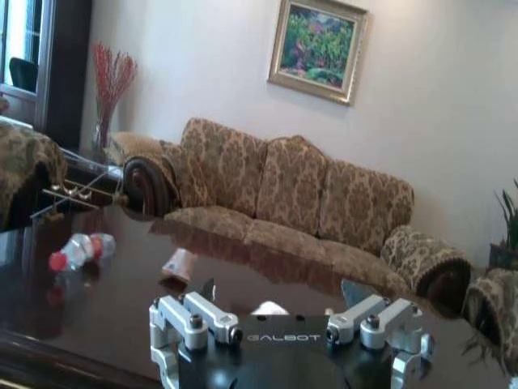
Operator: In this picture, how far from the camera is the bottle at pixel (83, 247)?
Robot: 69.9 cm
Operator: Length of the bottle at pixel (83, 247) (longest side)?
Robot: 17.3 cm
